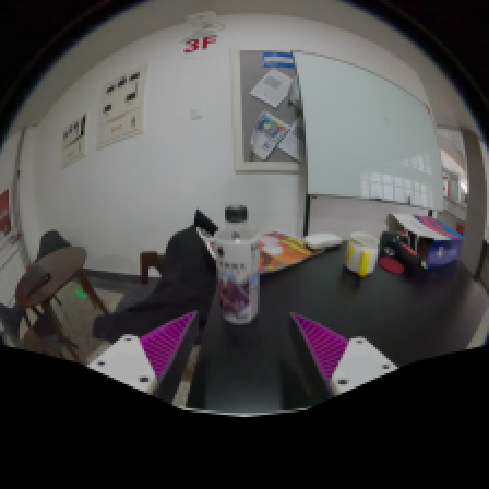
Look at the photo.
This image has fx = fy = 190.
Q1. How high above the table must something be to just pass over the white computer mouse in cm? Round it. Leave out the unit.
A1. 3

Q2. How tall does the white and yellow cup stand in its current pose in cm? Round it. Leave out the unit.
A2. 8

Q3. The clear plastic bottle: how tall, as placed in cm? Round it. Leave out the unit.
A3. 18

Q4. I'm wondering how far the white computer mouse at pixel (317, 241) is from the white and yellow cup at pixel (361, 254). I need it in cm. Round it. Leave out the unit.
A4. 16

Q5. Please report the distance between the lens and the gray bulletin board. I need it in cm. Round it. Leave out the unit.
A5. 96

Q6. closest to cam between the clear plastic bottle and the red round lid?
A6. clear plastic bottle

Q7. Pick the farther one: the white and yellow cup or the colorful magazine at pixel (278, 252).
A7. colorful magazine

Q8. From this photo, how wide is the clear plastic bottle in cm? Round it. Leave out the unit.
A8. 6

